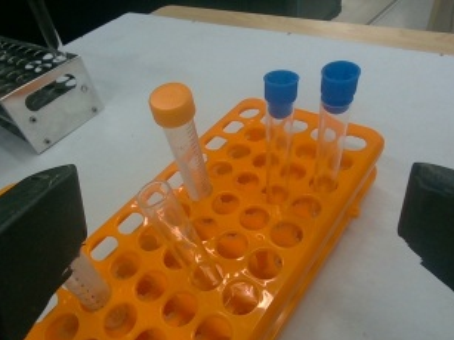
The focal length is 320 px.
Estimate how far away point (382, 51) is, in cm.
39.6
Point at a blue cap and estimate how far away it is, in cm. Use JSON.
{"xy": [280, 79], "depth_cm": 15.2}
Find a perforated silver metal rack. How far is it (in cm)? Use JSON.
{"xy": [25, 86], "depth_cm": 33.6}
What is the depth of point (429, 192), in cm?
7.5
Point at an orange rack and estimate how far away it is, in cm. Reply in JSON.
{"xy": [269, 243], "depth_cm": 18.0}
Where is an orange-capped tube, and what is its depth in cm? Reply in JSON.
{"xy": [172, 104], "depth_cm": 14.8}
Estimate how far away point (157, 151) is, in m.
0.336
